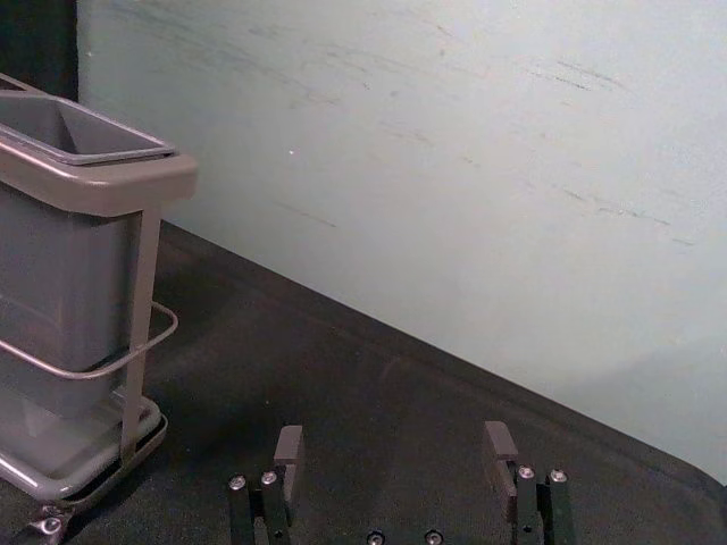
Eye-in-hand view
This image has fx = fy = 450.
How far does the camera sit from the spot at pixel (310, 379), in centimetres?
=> 33.8 cm
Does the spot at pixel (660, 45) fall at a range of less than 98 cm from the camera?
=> Yep
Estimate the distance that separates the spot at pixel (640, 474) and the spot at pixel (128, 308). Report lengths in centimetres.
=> 39.7 cm
